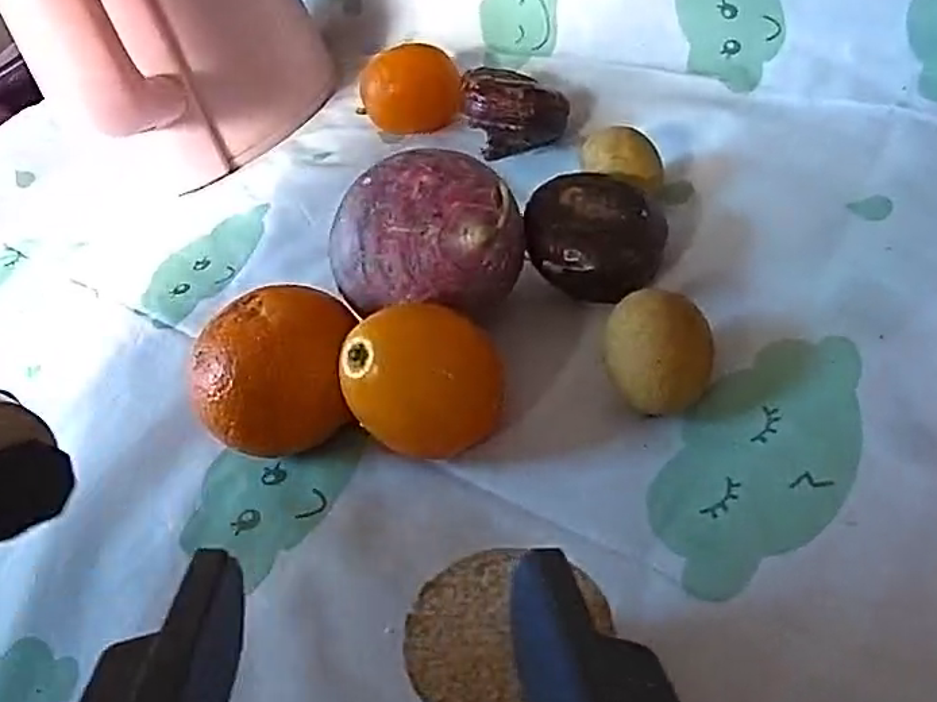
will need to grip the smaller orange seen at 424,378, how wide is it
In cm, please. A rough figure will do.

About 4 cm

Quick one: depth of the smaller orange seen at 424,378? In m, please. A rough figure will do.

About 0.18 m

